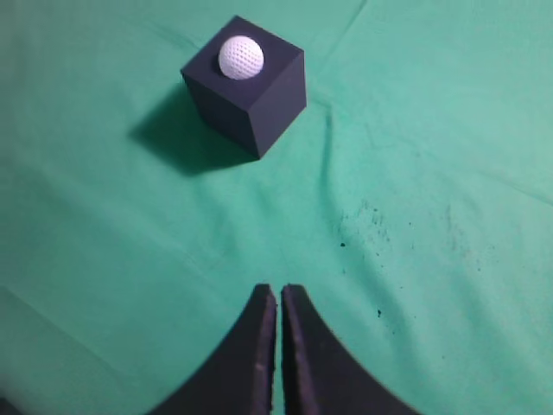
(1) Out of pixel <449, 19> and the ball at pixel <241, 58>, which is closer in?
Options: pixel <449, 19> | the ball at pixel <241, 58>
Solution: the ball at pixel <241, 58>
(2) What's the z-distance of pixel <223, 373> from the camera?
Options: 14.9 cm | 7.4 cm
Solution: 7.4 cm
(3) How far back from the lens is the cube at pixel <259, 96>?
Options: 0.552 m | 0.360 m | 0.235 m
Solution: 0.360 m
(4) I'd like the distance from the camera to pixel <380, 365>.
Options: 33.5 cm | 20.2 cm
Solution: 33.5 cm
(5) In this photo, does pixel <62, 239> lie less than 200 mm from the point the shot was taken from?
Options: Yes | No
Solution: No
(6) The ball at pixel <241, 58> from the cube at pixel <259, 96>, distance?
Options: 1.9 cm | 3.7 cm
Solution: 3.7 cm
